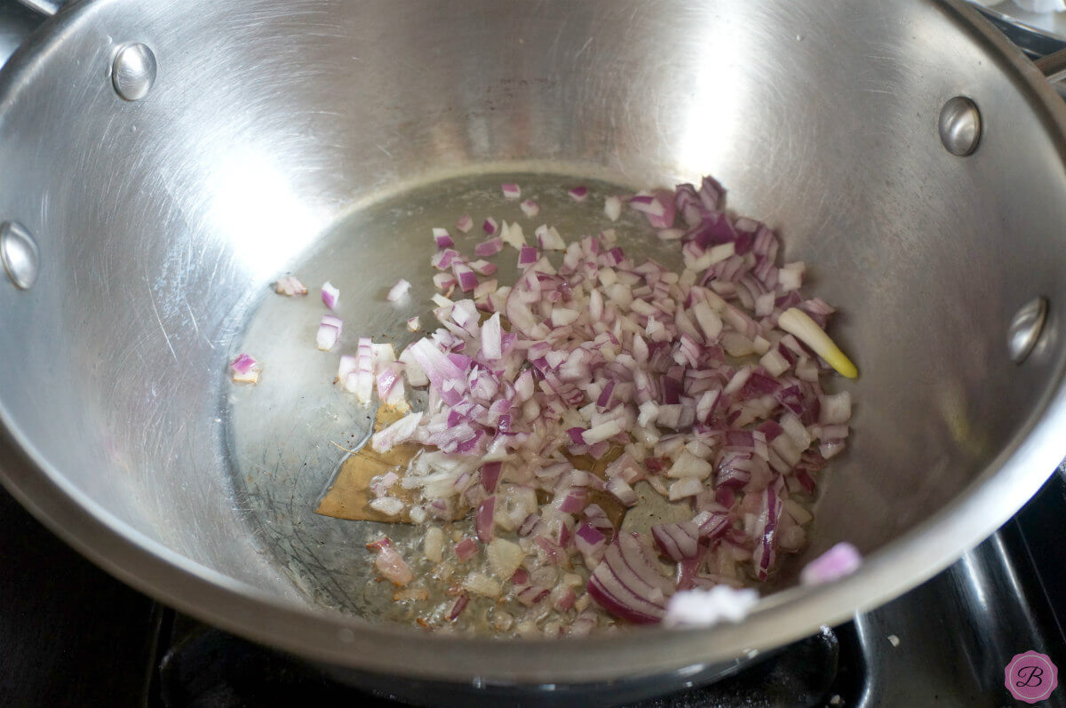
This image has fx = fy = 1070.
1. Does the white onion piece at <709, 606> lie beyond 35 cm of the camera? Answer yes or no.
no
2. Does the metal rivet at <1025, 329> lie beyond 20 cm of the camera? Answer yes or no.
yes
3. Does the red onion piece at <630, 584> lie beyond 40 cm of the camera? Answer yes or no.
no
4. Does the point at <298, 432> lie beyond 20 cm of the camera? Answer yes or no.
yes
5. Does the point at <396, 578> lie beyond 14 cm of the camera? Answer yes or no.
yes
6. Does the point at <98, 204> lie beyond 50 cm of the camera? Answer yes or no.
no
